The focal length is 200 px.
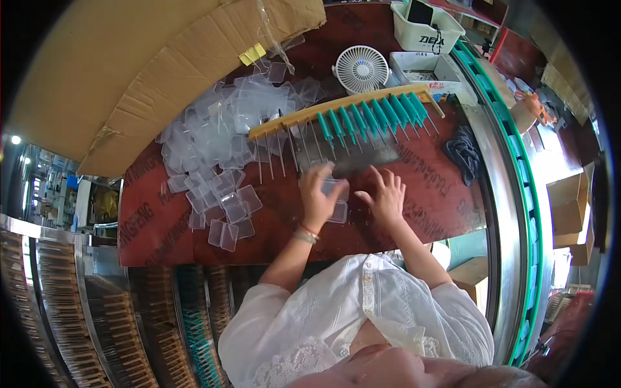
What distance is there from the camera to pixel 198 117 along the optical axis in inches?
17.61

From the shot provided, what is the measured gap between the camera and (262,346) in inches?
7.70

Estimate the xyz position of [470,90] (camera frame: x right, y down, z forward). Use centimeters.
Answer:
(62.6, -41.7, 44.9)

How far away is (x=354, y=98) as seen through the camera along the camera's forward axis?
0.426 meters

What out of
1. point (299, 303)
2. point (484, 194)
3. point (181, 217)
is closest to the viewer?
point (299, 303)

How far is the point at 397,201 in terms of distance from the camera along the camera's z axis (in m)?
0.440

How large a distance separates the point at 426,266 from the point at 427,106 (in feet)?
1.809

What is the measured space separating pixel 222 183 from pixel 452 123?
0.802 m

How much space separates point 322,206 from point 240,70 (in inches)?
21.36

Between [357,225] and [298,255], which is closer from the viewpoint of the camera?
[298,255]

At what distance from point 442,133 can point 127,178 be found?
949mm

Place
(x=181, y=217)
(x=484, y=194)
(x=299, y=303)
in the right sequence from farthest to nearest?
(x=181, y=217) > (x=484, y=194) > (x=299, y=303)

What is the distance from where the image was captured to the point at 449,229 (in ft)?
1.484

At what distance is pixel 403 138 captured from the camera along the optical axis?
0.529m

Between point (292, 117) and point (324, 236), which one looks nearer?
point (292, 117)

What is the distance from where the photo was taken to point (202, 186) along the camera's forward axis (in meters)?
0.601

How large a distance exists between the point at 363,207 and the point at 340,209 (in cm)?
7.5

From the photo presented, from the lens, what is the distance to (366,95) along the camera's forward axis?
421 millimetres

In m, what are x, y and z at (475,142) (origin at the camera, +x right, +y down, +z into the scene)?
(0.554, -0.190, 0.438)

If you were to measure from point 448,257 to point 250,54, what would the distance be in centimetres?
157.6

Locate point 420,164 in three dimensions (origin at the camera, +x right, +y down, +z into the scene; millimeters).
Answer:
(345, -110, 504)

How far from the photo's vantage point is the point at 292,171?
609mm

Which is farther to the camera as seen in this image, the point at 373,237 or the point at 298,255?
the point at 373,237
